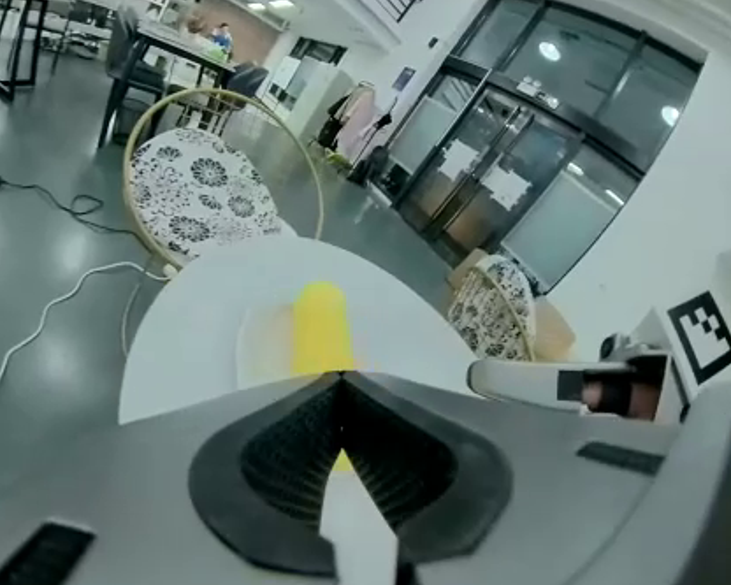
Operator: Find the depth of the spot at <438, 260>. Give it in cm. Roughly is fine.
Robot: 379 cm
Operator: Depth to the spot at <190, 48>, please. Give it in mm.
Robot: 930 mm
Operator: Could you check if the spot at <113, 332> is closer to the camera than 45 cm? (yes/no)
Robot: no
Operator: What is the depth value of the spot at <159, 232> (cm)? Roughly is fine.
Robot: 40 cm
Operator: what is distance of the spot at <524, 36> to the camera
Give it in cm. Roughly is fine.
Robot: 273 cm
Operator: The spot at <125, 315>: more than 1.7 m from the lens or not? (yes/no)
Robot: no
